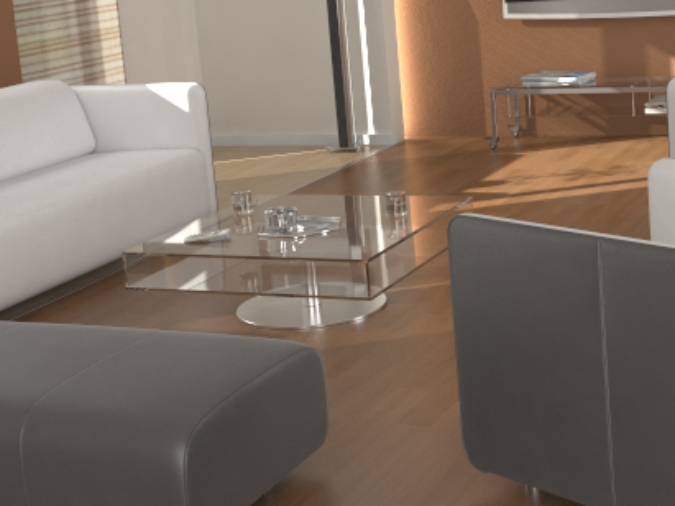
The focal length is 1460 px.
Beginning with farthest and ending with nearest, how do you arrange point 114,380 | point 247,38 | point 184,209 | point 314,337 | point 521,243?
point 247,38 → point 184,209 → point 314,337 → point 114,380 → point 521,243

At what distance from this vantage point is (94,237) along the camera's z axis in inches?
222

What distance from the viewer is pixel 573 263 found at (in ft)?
10.0

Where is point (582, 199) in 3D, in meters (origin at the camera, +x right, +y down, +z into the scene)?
(1.08, -0.24, 6.43)

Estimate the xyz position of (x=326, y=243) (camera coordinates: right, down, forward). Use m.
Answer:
(-0.04, -0.03, 4.71)

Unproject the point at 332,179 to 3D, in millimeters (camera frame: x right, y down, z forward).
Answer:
(-25, -373, 7397)

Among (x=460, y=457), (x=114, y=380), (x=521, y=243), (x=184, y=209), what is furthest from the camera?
(x=184, y=209)

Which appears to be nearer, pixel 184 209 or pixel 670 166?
pixel 670 166

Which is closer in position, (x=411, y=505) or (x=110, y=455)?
(x=110, y=455)

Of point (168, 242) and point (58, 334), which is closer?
point (58, 334)

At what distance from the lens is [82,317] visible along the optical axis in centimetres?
524

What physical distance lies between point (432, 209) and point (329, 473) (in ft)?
5.40

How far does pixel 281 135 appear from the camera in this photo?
28.1 feet

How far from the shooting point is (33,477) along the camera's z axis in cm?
327

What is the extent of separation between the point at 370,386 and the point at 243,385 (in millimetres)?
978

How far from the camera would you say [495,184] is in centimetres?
692

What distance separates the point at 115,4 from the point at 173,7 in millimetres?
600

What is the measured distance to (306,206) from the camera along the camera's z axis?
17.5ft

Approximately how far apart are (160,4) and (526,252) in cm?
555

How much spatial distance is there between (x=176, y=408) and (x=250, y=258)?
149cm

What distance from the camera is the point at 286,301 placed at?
5178 millimetres

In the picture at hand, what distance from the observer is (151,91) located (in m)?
6.40

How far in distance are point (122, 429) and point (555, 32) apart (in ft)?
17.5
